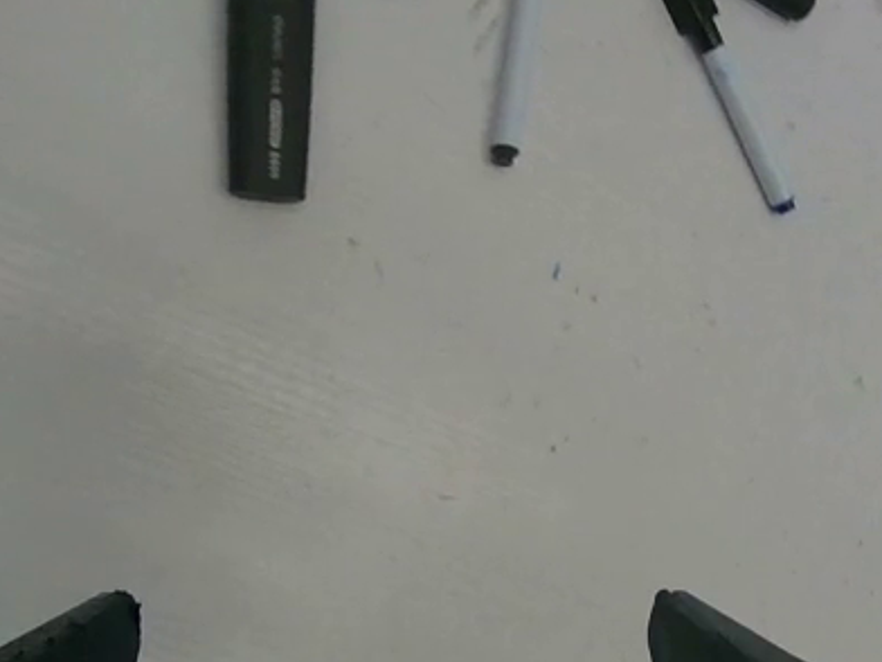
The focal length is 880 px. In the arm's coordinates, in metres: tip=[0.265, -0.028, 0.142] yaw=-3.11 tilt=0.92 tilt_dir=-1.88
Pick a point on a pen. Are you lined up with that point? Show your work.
Pen: at (511, 102)
Going straight down, the gripper lands at: (236, 533)
Offset right in the picture ≈ 0.093 m
Offset up in the picture ≈ 0.148 m
Picture right, in the arm's axes = (cos(yaw), sin(yaw)) = (cos(-3.11), sin(-3.11)) = (-1.000, -0.032)
Picture up, in the arm's axes = (-sin(yaw), cos(yaw)) = (0.032, -1.000)
Move = offset right × picture right + offset up × picture up = 0.093 × (-1.000, -0.032) + 0.148 × (0.032, -1.000) = (-0.088, -0.151) m
New position = tip + move = (0.265, -0.028) + (-0.088, -0.151) = (0.177, -0.179) m
Length of the move = √((-0.088)² + (-0.151)²) = 0.175 m
Lined up (within 0.02 m)? 0.175 ≥ 0.02, so no
